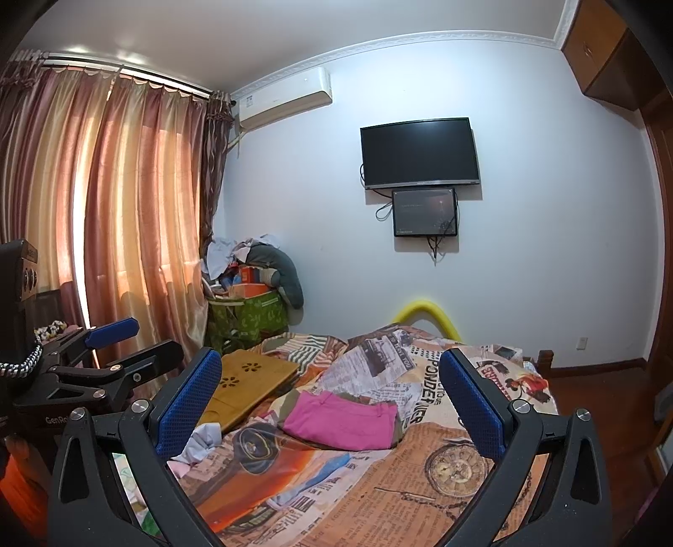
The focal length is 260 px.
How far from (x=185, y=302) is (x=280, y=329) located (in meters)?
0.736

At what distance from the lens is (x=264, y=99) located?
1.696 meters

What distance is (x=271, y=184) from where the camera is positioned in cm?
194.7

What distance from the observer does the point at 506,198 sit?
1259mm

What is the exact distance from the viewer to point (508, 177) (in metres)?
1.226

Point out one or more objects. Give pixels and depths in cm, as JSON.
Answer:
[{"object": "curtains", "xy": [126, 253], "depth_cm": 126.5}, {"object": "wooden lap tray", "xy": [248, 383], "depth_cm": 83.1}]

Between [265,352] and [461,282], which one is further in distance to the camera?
[461,282]

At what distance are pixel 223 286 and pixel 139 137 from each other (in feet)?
4.352

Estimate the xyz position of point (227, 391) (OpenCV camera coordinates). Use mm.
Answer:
(-338, 374, 764)

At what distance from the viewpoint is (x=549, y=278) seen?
120.1cm

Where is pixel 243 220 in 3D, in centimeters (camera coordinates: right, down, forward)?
(-73.8, -51.2, 211.6)

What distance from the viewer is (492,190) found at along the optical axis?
4.238 feet

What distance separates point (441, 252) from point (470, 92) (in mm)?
1139

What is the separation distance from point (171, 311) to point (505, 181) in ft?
7.550

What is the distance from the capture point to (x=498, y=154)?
48.20 inches

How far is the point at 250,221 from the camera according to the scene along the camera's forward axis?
6.837ft

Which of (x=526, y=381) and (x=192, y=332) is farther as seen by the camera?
(x=192, y=332)

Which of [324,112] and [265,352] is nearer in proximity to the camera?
[265,352]
